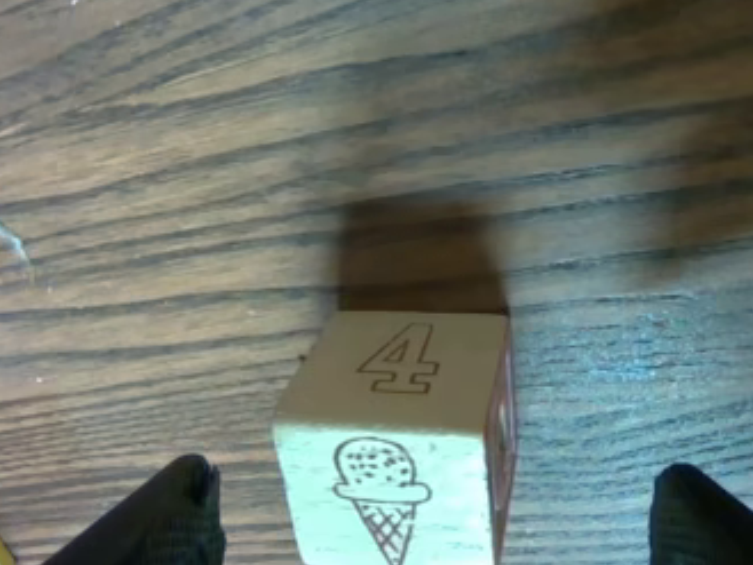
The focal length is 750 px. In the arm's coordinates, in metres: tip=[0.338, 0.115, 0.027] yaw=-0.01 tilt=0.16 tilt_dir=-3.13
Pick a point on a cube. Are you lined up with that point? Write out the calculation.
Cube: pixel (394, 438)
Going straight down, the gripper lands at: (456, 480)
Error right in the picture ≈ -0.008 m
Error up in the picture ≈ 0.005 m
Picture right, in the arm's axes = (cos(yaw), sin(yaw)) = (cos(-0.01), sin(-0.01)) = (1.000, -0.010)
Picture up, in the arm's axes = (-sin(yaw), cos(yaw)) = (0.010, 1.000)
Move = error right * picture right + error up * picture up = -0.008 * (1.000, -0.010) + 0.005 * (0.010, 1.000) = (-0.008, 0.005) m
Target = tip + move = (0.338, 0.115) + (-0.008, 0.005) = (0.330, 0.120) m
Length of the move = sqrt((-0.008)^2 + 0.005^2) = 0.009 m
Lined up (within 0.02 m)? 0.009 < 0.02, so yes
